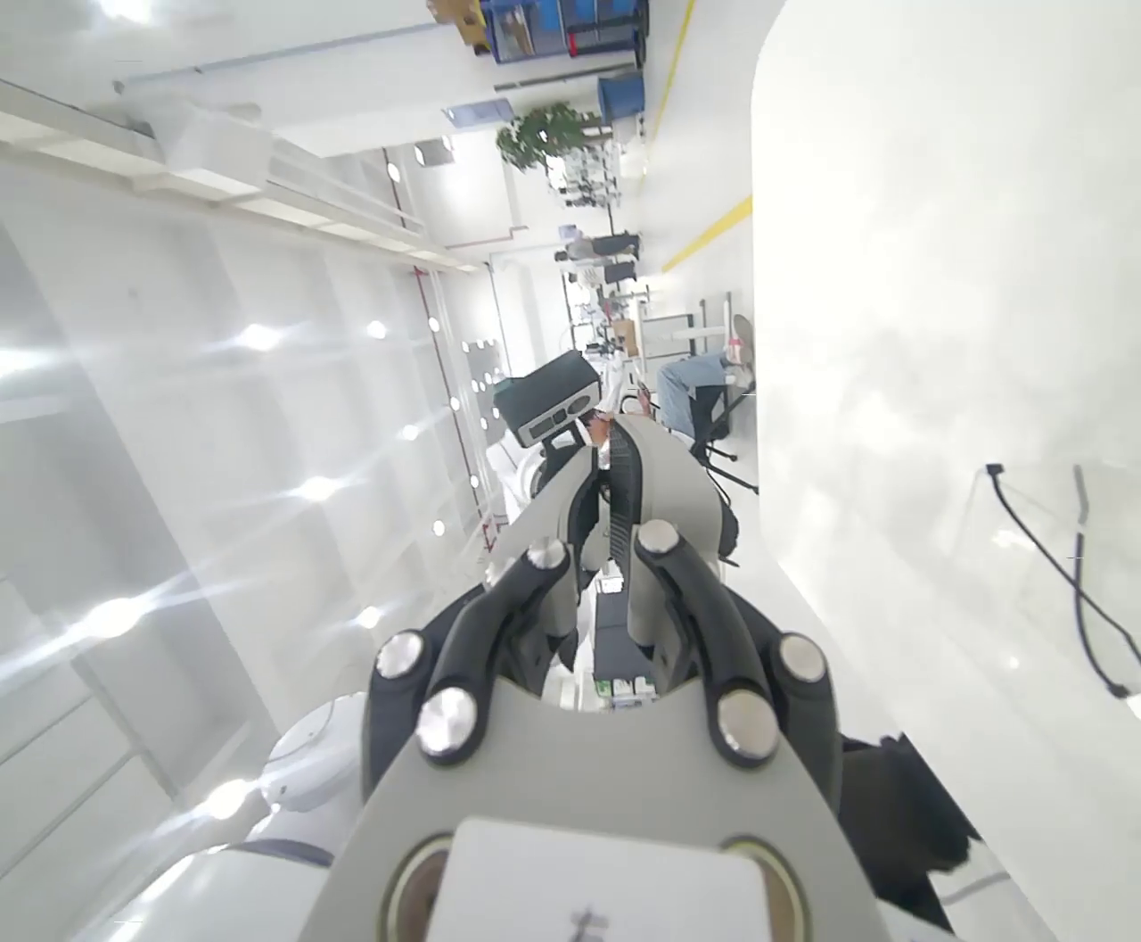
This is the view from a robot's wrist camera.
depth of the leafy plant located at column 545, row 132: 491.0 cm
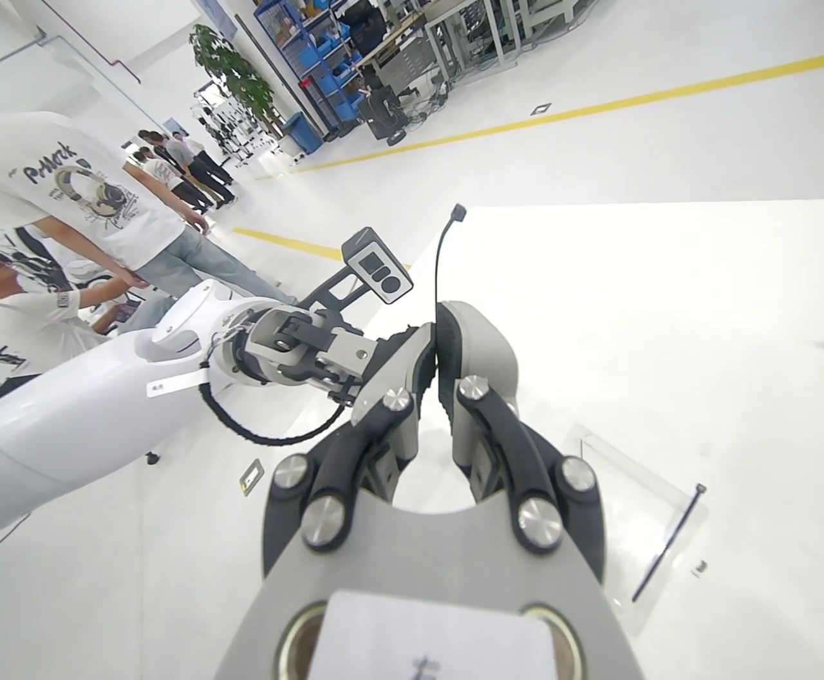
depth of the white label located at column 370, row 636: 4.5 cm
